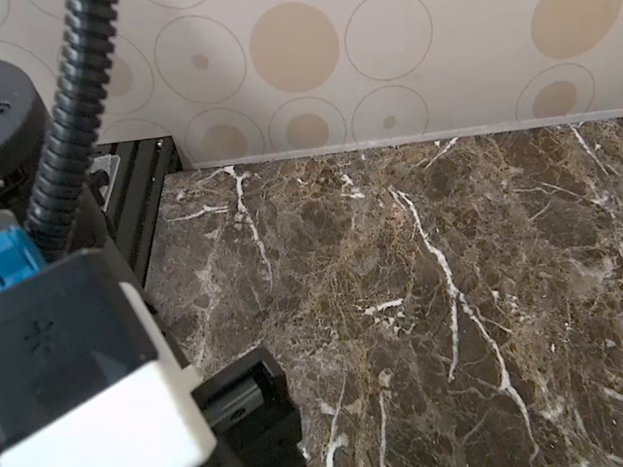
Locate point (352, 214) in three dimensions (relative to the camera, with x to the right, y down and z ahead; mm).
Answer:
(48, -18, 578)

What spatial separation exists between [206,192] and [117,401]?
549 millimetres

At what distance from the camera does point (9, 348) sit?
9.4 cm

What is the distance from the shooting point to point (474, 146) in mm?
626

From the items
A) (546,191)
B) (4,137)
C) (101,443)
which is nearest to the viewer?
(101,443)

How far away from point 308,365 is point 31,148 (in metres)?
0.340

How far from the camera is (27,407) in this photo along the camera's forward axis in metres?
0.091

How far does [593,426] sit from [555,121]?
0.433m

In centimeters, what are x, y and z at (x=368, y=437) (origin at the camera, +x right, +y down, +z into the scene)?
(4.7, 15.5, 41.2)

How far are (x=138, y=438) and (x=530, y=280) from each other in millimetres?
466

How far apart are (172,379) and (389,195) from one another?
1.672ft

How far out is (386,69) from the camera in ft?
2.134

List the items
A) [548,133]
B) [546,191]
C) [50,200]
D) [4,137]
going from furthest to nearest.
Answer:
[548,133] > [546,191] > [4,137] > [50,200]

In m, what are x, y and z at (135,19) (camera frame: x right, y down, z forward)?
(-0.189, -0.216, 0.601)

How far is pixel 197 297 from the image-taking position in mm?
530

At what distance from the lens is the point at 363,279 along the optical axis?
518 millimetres

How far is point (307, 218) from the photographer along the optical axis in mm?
582

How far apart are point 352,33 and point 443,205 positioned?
0.216 m

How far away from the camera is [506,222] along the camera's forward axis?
0.541 metres

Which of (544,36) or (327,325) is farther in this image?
(544,36)

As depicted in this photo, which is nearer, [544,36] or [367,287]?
[367,287]

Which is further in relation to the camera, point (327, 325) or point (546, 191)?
point (546, 191)

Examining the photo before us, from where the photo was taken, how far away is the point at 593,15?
613 mm
